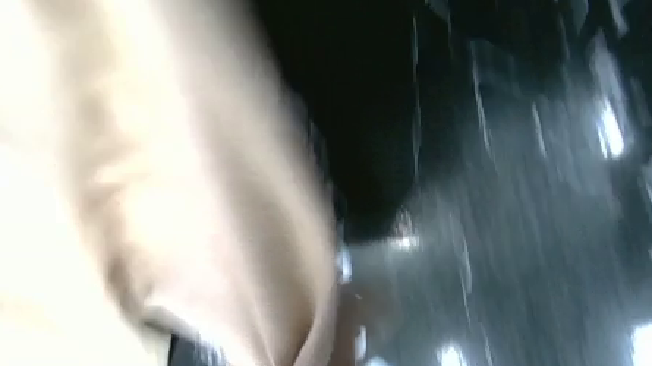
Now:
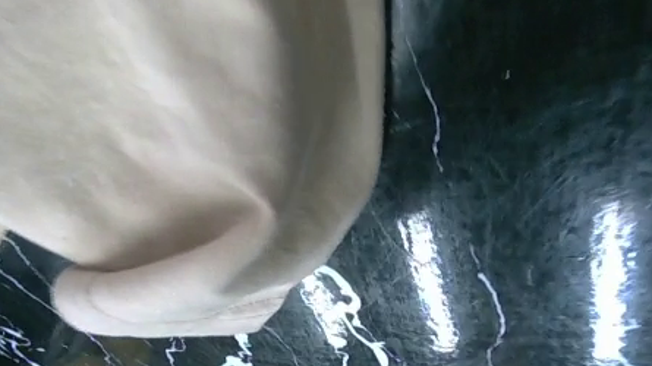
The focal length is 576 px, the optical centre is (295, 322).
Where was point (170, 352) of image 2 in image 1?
out of view
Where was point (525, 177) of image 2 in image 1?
out of view
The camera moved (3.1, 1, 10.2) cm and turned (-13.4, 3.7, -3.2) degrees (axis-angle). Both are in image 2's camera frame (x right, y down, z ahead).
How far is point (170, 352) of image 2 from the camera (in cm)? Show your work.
In image 1: out of view, so can't triangulate
Depth ≈ 25.1 cm
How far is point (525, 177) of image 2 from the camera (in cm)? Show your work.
In image 1: out of view, so can't triangulate
Depth ≈ 11.8 cm
